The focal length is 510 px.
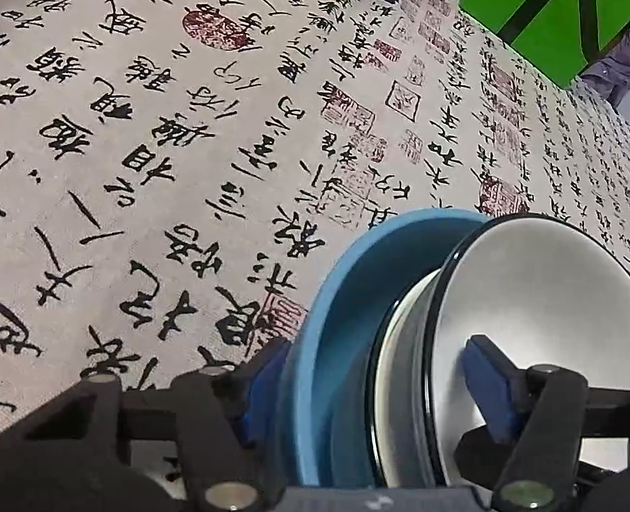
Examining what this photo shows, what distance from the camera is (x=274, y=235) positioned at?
0.21 metres

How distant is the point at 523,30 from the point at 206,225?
0.51 meters

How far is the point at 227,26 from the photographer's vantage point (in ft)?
0.91

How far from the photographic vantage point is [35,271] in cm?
15.2

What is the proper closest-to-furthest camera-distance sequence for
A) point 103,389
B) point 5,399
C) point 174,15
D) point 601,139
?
1. point 103,389
2. point 5,399
3. point 174,15
4. point 601,139

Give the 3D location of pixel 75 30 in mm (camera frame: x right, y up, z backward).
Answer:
(-123, 108, -214)

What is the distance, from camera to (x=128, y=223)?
0.18 meters

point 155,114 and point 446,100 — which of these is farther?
point 446,100

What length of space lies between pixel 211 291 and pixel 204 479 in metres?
0.12

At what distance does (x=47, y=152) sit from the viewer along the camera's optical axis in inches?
6.93

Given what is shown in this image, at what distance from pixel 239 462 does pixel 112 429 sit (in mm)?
23

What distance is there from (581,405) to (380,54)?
0.33m

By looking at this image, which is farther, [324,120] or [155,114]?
[324,120]

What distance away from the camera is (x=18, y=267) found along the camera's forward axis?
0.488 feet

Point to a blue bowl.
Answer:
(343, 288)

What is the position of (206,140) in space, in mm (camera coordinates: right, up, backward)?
(-49, 50, -218)

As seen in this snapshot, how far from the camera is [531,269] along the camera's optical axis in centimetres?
14.4

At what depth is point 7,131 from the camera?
0.17m
